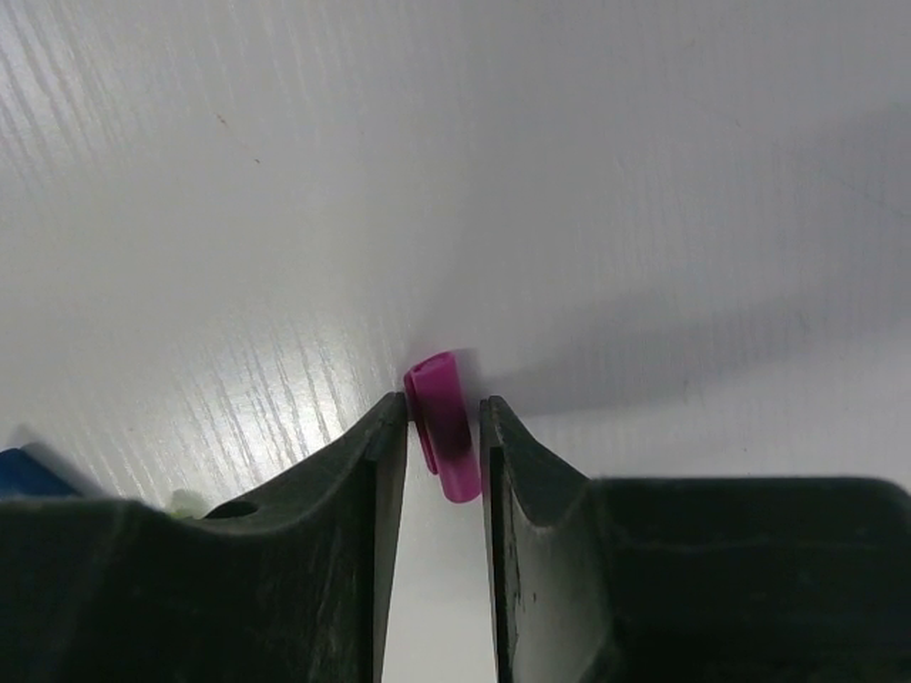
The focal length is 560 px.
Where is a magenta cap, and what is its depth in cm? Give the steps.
Pixel: (432, 383)
Edges: (419, 434), (468, 424)
Apparent size = √((468 - 419)² + (434 - 424)²) = 50 px
Real size ≈ 1.4 cm
Depth = focal length × real size / apparent size = 560 × 1.4 / 50 = 15.7 cm
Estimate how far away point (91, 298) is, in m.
0.138
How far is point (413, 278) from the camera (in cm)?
13.9
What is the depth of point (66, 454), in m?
0.153
